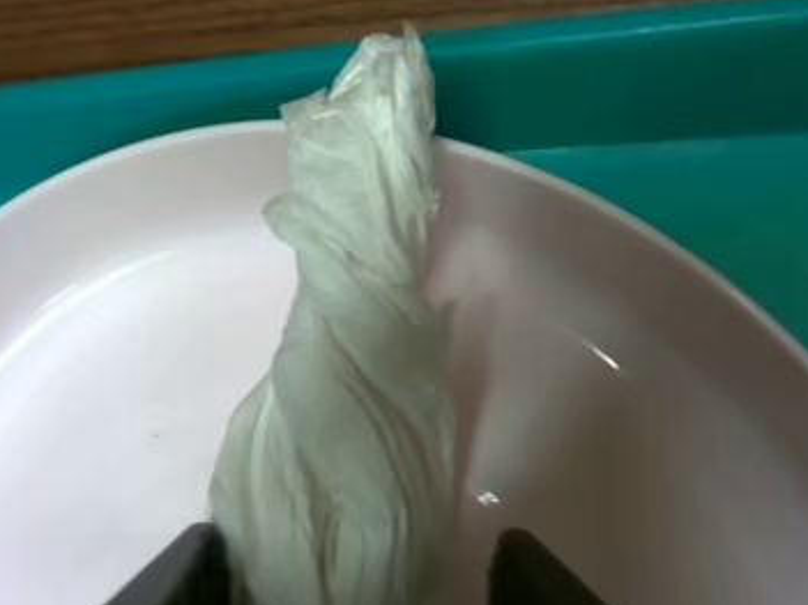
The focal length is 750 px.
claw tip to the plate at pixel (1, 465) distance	0.07 metres
